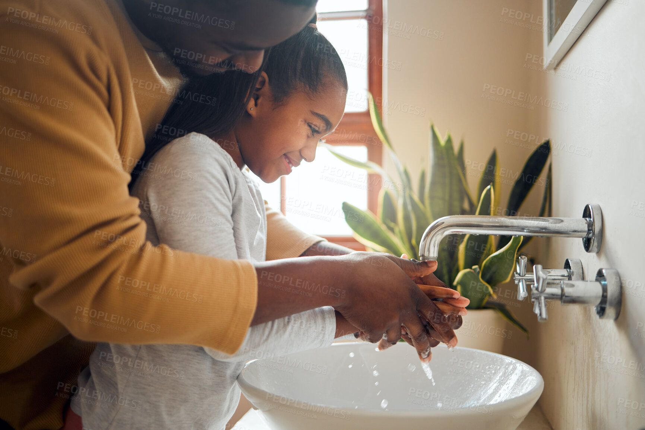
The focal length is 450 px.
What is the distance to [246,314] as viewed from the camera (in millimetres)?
428

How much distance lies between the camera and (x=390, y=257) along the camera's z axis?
25.4 inches

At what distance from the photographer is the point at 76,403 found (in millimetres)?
562

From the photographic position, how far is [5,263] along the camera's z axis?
0.47 m

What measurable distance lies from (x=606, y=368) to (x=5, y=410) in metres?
0.75

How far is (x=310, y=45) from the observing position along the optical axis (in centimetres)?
73

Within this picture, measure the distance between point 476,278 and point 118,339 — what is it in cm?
80

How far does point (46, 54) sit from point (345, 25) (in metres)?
1.44

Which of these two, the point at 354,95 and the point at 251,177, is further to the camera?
the point at 354,95

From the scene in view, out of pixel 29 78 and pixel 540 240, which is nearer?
pixel 29 78

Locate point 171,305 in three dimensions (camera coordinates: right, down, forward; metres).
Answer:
(-0.14, 0.08, 0.41)

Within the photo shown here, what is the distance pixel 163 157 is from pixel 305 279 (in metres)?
0.22

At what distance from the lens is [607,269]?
1.82ft

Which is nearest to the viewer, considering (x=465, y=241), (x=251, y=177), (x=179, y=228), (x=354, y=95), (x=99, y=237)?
(x=99, y=237)

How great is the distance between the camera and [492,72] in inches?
53.6

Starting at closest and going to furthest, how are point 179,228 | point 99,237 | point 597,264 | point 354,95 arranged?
point 99,237, point 179,228, point 597,264, point 354,95

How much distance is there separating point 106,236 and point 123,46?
0.22 m

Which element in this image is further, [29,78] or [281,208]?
[281,208]

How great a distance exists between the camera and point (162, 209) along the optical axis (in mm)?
502

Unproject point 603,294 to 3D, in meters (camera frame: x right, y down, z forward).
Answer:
(0.34, 0.10, 0.55)

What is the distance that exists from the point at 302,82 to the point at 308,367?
0.48 meters

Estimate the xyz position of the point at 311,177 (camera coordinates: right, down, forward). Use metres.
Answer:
(-0.04, -0.14, 1.64)

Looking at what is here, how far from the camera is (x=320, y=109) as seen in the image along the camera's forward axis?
71cm
